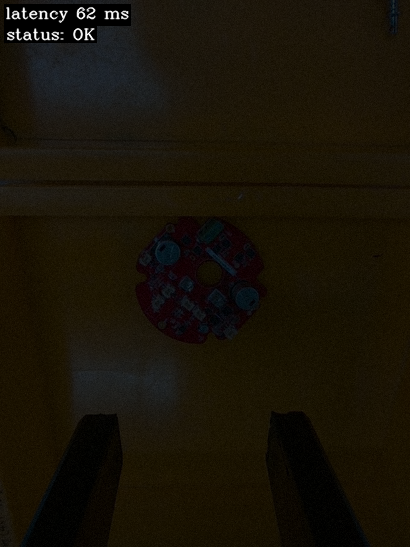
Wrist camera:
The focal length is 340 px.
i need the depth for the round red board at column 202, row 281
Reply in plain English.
In this image, the depth of the round red board at column 202, row 281 is roughly 24.2 centimeters.
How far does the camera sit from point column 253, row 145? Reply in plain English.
The distance between the camera and point column 253, row 145 comes out to 21.7 centimeters.
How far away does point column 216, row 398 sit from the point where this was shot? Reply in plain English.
Seen from the camera, point column 216, row 398 lies at a depth of 28.2 centimeters.
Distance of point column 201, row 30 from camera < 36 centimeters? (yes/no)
yes
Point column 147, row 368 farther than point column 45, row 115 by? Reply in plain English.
Point column 147, row 368 sits deeper in the scene than point column 45, row 115, by 6.3 centimeters.
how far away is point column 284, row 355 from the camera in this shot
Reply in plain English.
Measured from the camera, point column 284, row 355 is 27.1 centimeters away.
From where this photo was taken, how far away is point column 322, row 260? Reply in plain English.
The camera is separated from point column 322, row 260 by 24.5 centimeters.
